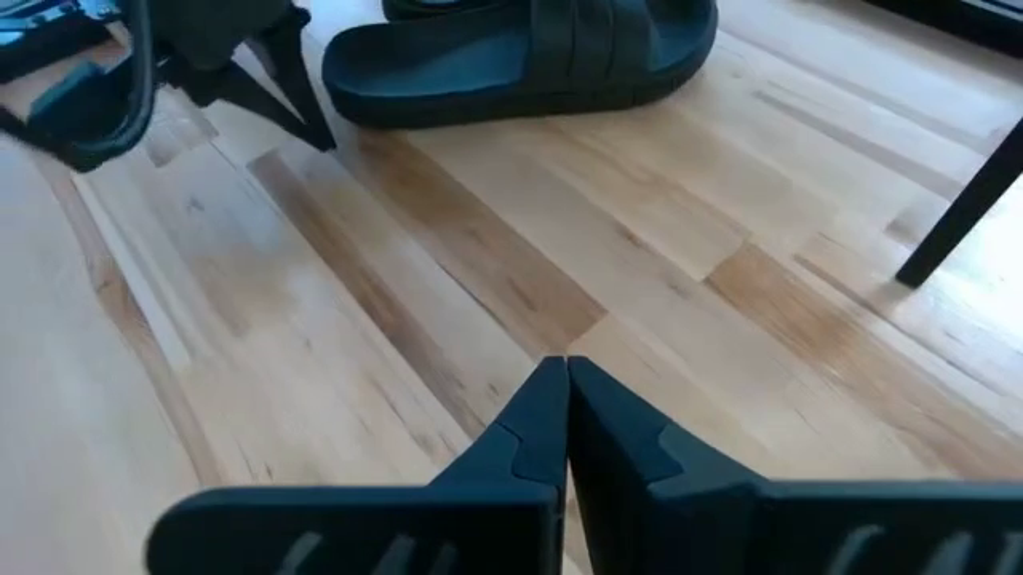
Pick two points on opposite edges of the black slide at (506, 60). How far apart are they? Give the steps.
True size ≈ 23.9 cm
Endpoints: (323, 78), (711, 41)
Apparent size = sqrt((711 - 323)^2 + (78 - 41)^2) = 390 px
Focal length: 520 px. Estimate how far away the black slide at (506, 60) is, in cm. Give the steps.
Depth = focal length * true size / apparent size = 520 * 23.9 / 390 = 31.9 cm
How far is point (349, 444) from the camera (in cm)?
22.2
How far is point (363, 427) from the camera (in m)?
0.226
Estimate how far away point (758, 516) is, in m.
0.036
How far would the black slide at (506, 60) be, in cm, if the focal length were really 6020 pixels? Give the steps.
Depth = focal length * true size / apparent size = 6020 * 23.9 / 390 = 368.9 cm
